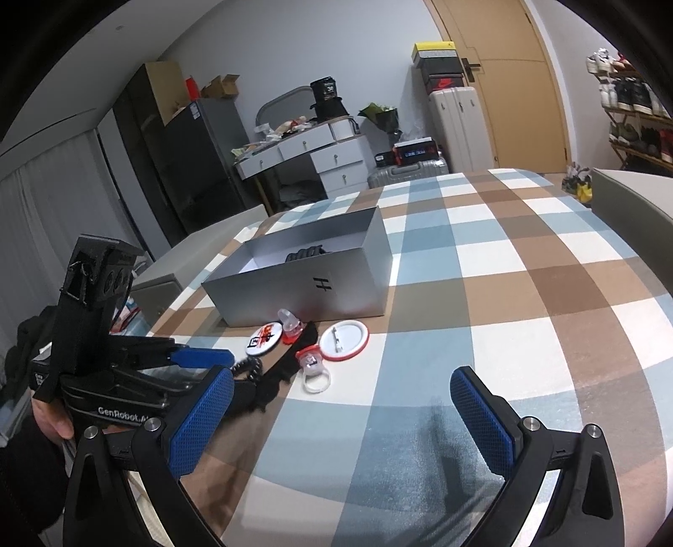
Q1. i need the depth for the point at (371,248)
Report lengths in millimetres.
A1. 200 millimetres

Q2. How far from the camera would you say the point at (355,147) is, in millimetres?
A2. 1477 millimetres

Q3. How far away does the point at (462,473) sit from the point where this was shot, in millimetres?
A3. 93 millimetres

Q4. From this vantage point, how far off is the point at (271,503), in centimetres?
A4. 10.6 centimetres

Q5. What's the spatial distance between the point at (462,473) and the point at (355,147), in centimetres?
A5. 171.5 centimetres

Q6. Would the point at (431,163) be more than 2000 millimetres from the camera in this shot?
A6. No

